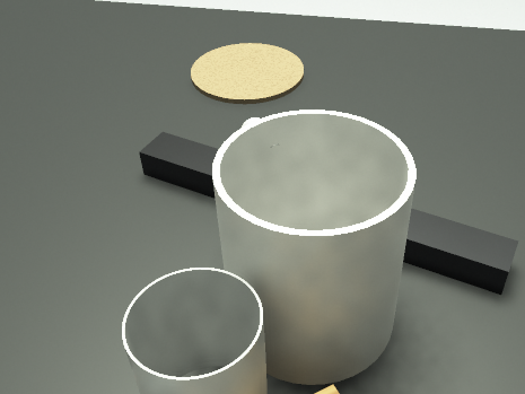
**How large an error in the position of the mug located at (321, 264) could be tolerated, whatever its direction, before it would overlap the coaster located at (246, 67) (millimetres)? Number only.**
135

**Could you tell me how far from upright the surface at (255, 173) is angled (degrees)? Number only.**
0

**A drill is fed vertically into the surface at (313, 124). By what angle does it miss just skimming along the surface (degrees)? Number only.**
0

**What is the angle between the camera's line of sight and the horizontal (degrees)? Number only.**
41

